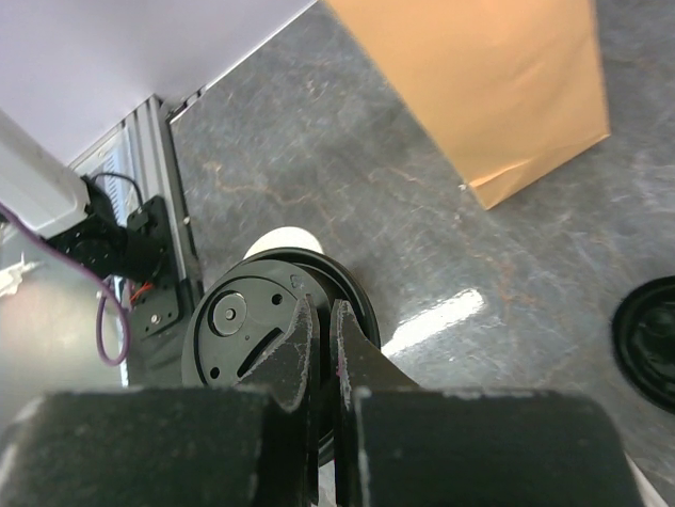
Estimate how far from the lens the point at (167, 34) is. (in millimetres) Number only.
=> 626
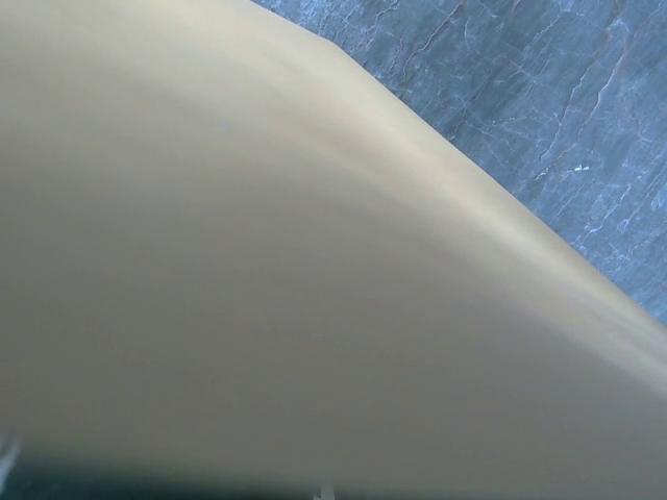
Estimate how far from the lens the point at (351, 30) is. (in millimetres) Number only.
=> 246
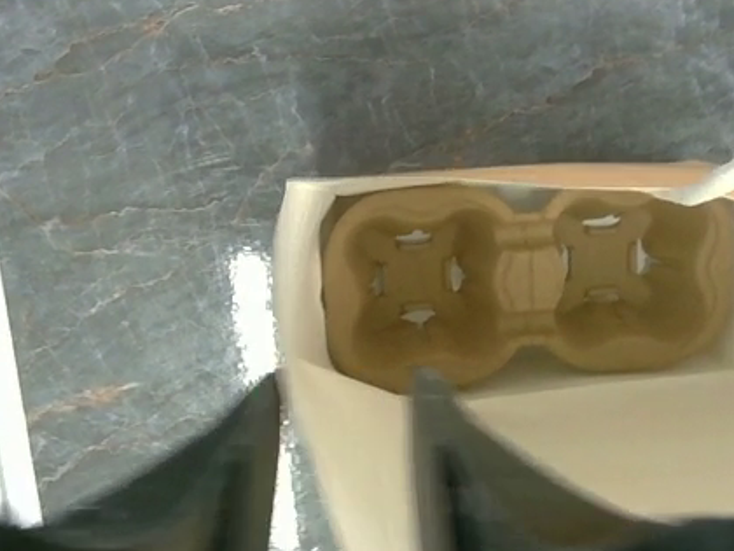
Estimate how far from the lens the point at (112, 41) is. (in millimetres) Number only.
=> 372
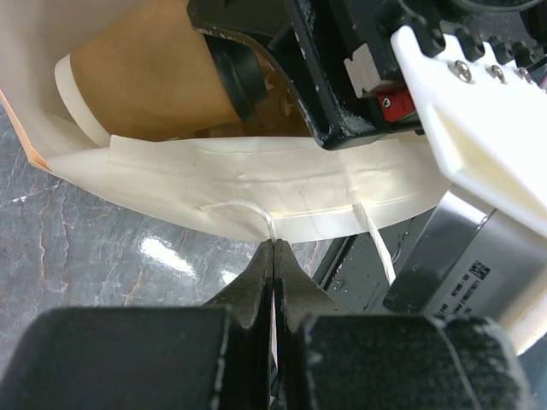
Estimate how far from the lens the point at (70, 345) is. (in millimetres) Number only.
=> 32
